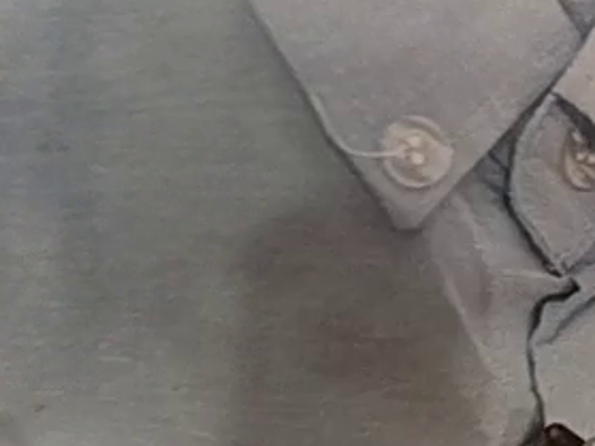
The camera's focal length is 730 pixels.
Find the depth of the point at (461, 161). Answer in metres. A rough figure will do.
Depth: 0.12 m.
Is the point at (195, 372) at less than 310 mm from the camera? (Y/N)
Y
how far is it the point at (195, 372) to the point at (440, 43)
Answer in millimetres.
About 71 mm, straight-line.
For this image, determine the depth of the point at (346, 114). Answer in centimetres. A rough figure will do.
Maybe 11 cm.
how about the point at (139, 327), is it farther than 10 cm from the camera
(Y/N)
Y
